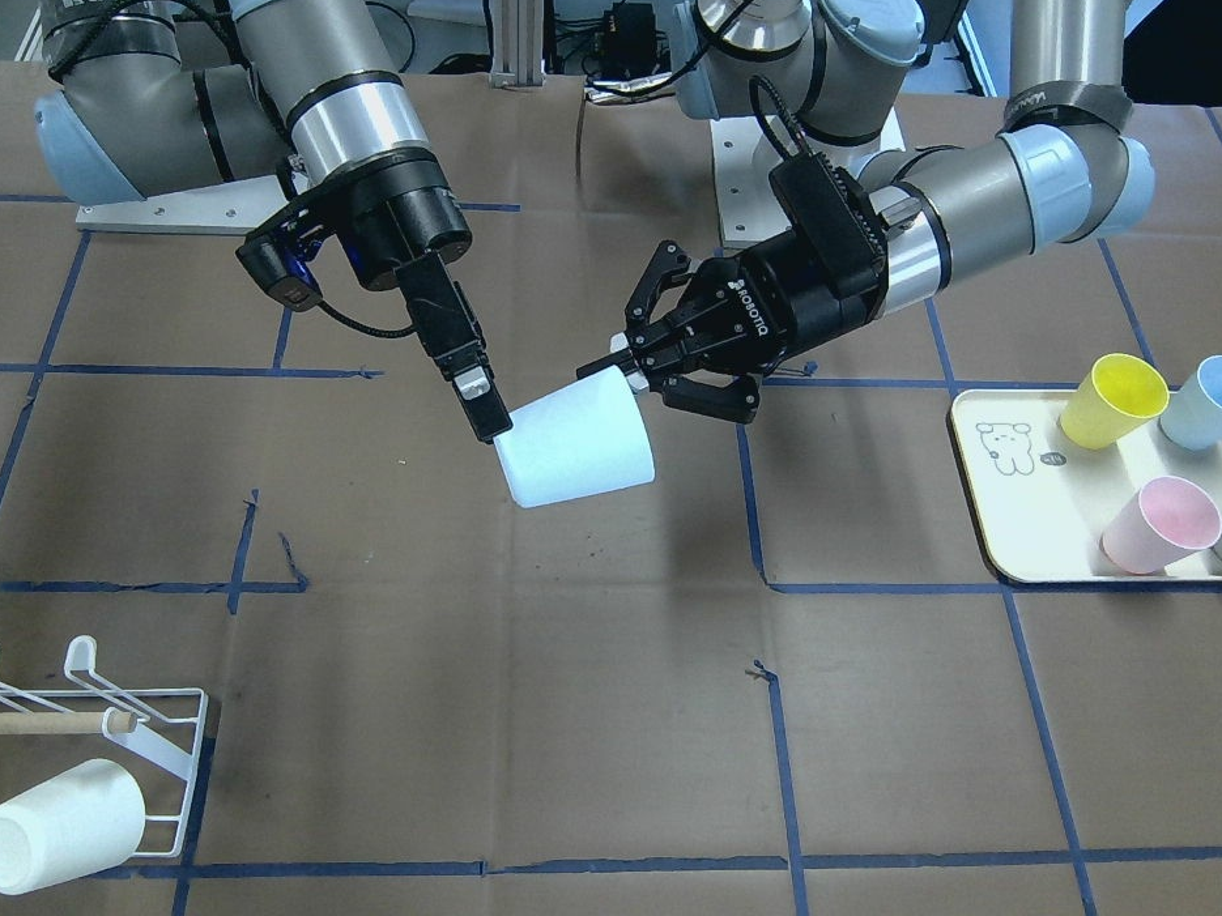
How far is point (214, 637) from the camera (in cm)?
81.6
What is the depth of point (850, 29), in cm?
92.0
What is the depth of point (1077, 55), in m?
0.64
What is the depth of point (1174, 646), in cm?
85.9
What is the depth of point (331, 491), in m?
0.90
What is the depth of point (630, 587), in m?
0.86
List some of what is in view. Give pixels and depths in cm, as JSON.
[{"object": "aluminium frame post", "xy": [516, 0], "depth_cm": 109.0}, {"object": "pink ikea cup", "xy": [1169, 520], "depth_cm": 87.7}]
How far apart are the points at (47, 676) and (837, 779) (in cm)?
68.4
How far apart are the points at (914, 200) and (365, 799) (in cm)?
61.6
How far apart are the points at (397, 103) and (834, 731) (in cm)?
61.7
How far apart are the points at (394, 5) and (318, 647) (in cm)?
200.1
